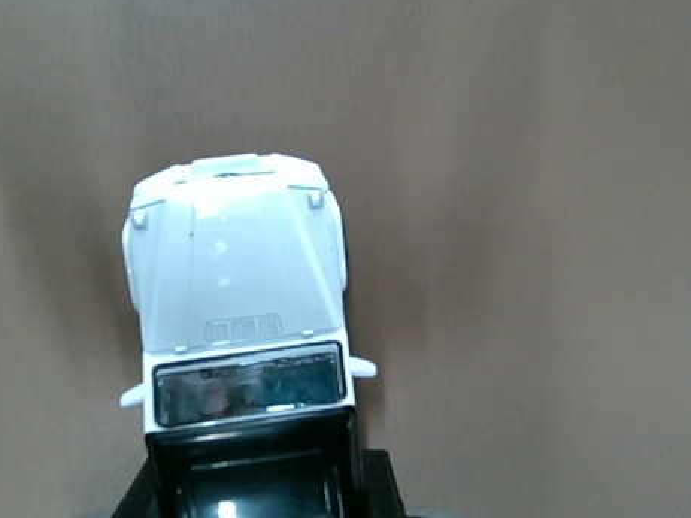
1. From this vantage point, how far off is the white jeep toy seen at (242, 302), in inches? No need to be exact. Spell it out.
five inches
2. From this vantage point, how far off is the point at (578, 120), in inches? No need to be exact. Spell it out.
seven inches
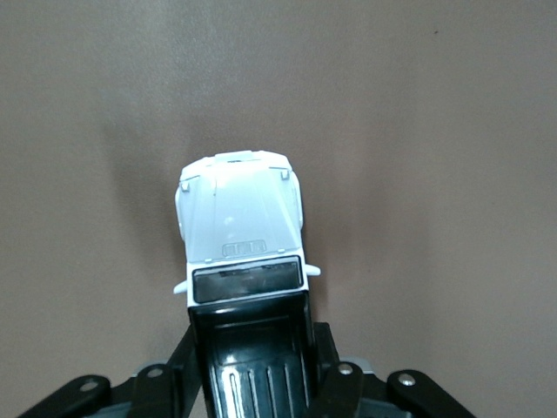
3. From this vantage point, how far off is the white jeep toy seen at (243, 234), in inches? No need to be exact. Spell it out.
five inches
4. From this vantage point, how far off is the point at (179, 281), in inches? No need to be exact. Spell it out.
seven inches
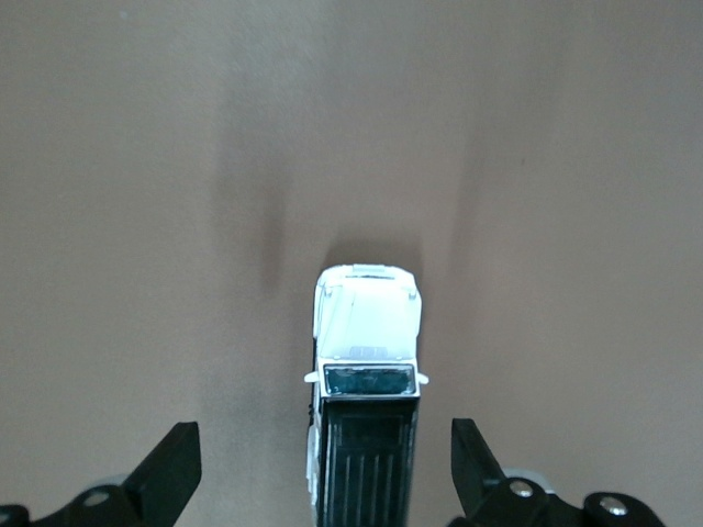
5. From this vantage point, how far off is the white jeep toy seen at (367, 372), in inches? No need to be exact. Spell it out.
eight inches
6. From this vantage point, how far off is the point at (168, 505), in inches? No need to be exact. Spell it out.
five inches
